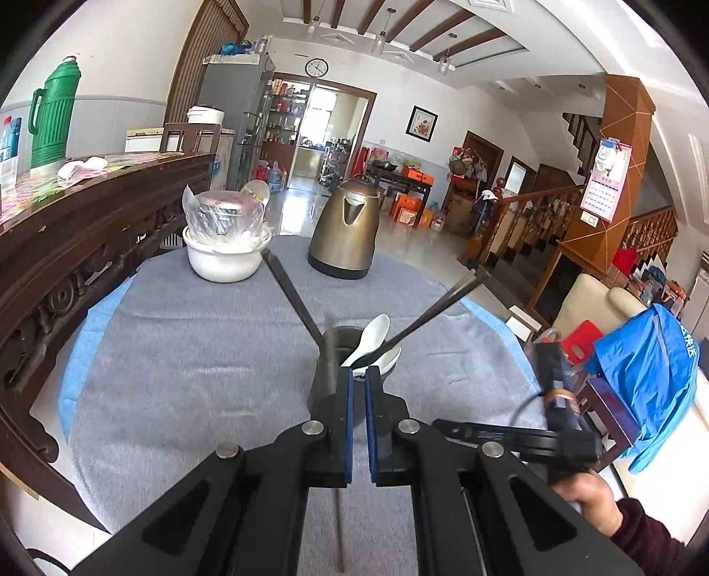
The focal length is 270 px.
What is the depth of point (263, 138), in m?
3.339
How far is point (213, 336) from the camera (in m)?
0.342
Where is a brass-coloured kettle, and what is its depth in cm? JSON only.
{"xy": [340, 251], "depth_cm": 54.8}
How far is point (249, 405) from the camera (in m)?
0.275
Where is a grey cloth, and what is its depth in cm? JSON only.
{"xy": [198, 364], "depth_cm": 29.5}
